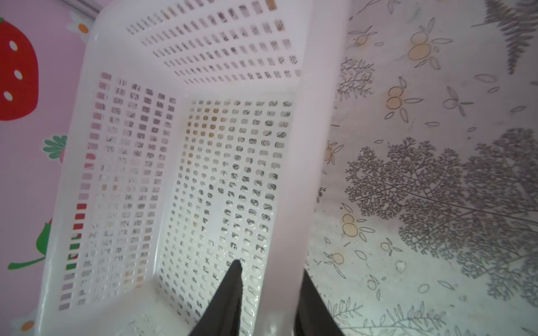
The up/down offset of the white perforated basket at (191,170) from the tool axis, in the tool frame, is 2.8 cm down.
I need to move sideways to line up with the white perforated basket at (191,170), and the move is 9.3 cm left.
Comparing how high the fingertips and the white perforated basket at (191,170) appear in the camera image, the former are lower.
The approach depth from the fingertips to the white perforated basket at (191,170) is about 15.1 cm.
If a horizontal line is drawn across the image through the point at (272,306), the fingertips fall above it.
